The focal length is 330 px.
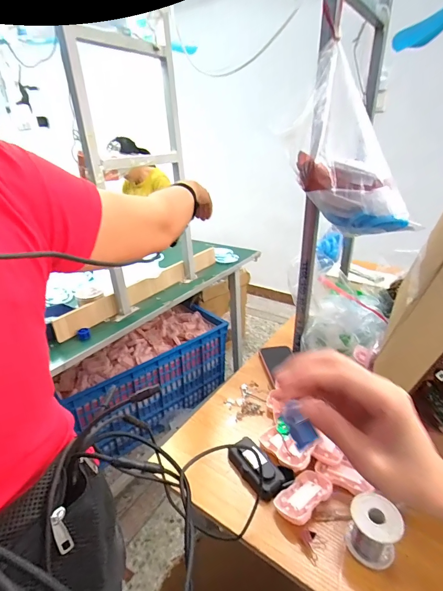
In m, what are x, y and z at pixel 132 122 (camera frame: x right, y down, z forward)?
(-0.508, -0.981, 1.900)

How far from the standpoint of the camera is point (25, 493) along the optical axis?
30.9 centimetres

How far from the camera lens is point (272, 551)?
0.458 meters

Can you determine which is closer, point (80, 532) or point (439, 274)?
point (80, 532)

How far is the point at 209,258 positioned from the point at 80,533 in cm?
111.9

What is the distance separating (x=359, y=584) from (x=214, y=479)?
237mm

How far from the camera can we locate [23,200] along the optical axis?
0.932ft

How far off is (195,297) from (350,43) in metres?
1.234

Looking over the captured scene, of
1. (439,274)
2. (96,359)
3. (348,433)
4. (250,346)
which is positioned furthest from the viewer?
(250,346)

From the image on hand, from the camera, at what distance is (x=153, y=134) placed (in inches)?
74.67

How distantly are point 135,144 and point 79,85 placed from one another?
1.230 metres

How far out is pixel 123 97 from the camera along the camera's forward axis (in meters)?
1.834

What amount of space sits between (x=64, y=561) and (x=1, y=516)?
7.3 centimetres

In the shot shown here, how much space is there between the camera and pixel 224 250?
4.949 feet

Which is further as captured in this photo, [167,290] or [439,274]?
[167,290]

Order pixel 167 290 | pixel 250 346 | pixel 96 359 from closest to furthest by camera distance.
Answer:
pixel 167 290 < pixel 96 359 < pixel 250 346

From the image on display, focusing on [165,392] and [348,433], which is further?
[165,392]

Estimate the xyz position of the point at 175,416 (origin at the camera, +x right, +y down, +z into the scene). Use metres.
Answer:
(-0.218, 0.575, 1.592)

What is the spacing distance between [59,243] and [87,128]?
2.143 ft

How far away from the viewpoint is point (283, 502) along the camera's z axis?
1.648ft

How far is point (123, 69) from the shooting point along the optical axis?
1.761m

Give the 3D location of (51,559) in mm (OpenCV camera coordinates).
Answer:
(-153, 237, 301)

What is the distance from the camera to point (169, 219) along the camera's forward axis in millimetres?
507
